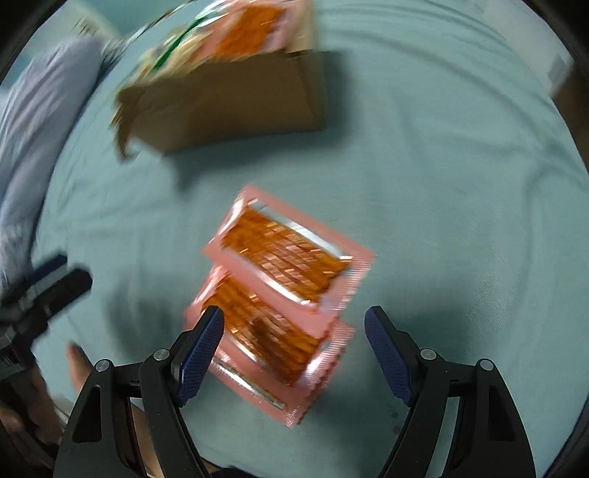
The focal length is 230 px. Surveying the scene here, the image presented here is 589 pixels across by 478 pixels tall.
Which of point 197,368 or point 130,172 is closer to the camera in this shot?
point 197,368

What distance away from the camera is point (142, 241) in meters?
0.159

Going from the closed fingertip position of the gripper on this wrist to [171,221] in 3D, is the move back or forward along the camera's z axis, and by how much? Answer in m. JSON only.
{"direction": "forward", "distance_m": 0.024}

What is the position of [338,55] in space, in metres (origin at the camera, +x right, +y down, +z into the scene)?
(0.037, -0.170, 0.144)

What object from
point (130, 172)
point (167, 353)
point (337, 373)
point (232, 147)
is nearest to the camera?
point (167, 353)

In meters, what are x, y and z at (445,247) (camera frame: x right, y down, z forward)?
(0.083, -0.001, 0.108)

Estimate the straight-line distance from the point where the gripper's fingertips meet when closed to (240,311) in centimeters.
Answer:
3.5

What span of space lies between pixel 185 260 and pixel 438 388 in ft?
0.516

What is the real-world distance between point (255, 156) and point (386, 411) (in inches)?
7.18

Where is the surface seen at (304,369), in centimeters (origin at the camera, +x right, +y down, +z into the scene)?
(0.4, 6.9, 11.6)

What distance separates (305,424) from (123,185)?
0.858ft

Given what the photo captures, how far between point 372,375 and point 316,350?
0.035 metres

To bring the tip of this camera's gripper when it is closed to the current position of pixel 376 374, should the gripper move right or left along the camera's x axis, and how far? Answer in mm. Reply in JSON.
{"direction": "right", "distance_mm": 43}

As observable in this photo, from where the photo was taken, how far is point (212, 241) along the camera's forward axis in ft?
0.465

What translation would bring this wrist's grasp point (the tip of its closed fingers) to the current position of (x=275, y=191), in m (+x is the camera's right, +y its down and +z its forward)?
(-0.014, -0.071, 0.008)

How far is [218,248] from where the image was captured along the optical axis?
0.140 meters

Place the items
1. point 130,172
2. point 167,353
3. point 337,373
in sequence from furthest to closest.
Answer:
point 130,172, point 337,373, point 167,353

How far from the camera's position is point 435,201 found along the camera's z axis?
0.113 m

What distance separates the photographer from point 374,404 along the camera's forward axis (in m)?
0.103

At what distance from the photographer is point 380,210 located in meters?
0.120

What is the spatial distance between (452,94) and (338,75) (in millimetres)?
95

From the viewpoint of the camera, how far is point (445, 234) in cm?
10.9

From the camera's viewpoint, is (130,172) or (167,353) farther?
(130,172)

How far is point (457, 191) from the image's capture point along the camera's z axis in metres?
0.110

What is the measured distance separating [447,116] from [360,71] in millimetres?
77

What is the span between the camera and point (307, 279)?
0.124 metres

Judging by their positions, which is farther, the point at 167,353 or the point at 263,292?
the point at 263,292
